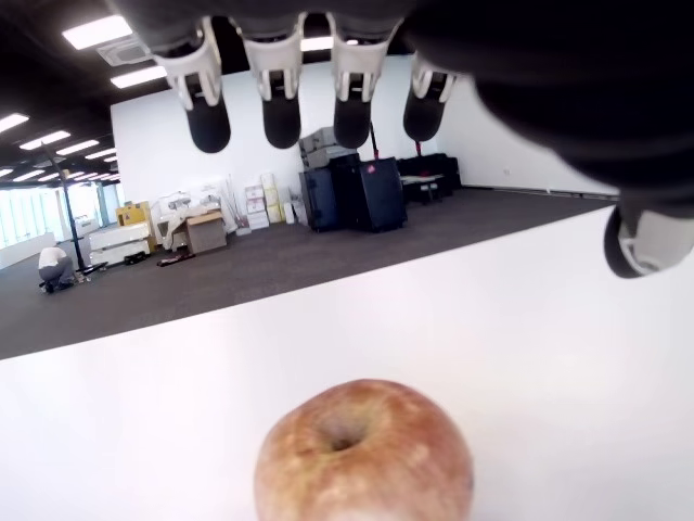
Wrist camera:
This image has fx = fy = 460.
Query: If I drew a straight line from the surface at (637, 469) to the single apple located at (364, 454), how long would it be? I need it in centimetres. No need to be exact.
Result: 14 cm
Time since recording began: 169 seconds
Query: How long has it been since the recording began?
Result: It has been 169 seconds since the recording began.
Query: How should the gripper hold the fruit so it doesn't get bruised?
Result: Gently, with light, even pressure.
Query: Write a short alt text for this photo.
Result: A black robotic hand reaches over a white table with an apple on it in a large room.
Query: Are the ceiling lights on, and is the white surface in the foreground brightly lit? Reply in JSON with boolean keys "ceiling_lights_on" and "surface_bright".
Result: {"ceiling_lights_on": true, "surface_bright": true}
